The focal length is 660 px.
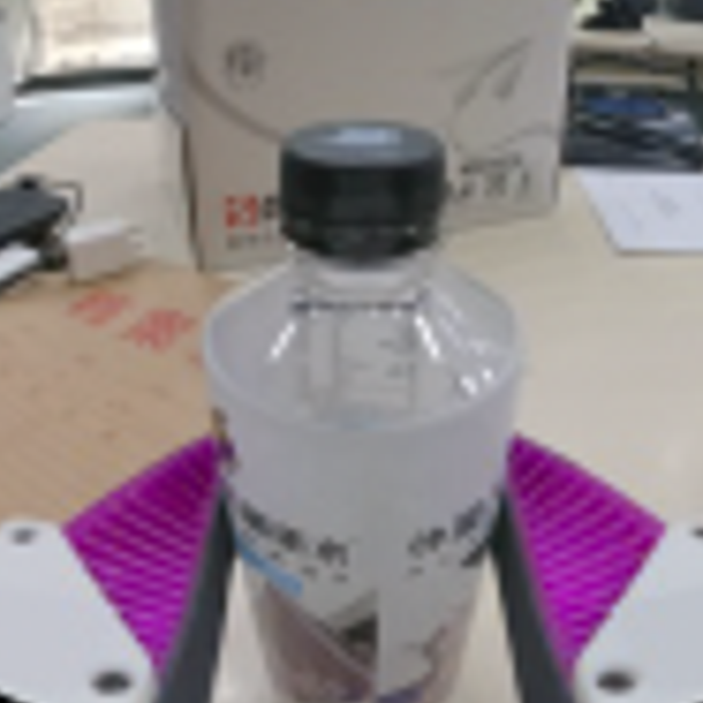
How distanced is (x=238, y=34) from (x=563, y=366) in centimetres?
29.0

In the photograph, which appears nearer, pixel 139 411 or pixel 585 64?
pixel 139 411

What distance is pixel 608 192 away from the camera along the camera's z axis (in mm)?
606

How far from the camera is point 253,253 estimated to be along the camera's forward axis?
0.48 m

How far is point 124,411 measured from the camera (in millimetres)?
339

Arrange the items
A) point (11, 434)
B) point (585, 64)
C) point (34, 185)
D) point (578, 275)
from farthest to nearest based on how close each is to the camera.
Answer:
point (585, 64), point (34, 185), point (578, 275), point (11, 434)

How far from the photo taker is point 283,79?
1.347ft

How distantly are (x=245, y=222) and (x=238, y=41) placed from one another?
0.428 feet

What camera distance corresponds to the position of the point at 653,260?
487 mm

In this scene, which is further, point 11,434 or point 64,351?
point 64,351

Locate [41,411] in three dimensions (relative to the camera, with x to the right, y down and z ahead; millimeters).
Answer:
(-167, 41, 332)

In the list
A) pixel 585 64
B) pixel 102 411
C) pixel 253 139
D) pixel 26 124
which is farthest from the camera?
pixel 26 124

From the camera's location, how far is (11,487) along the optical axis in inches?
11.14

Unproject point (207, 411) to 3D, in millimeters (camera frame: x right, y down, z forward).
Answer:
(-75, 34, 343)

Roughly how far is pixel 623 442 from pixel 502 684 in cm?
15.6

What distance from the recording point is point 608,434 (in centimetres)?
32.5

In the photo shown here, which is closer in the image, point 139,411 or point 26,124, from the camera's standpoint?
point 139,411

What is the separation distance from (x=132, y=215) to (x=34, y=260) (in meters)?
0.13

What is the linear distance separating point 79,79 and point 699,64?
460.4 cm

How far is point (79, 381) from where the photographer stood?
358 millimetres

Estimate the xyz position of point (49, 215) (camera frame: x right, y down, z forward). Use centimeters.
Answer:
(-23.9, -9.6, 47.5)

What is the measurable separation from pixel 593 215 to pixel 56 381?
46.0 cm

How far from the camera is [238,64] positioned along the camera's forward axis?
39.6 centimetres
